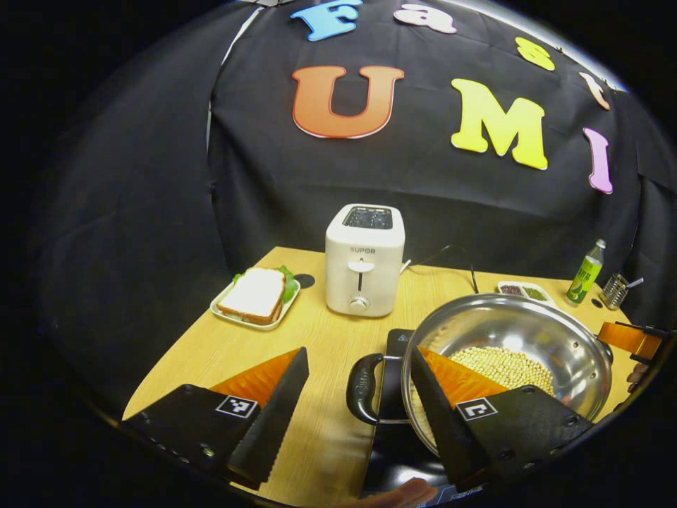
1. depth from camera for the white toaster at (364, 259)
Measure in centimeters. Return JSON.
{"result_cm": 30.4}
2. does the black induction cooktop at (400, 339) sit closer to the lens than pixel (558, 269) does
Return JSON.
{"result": true}
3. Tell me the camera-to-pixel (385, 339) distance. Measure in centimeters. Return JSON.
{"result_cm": 30.1}
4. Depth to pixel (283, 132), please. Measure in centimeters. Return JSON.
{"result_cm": 51.7}
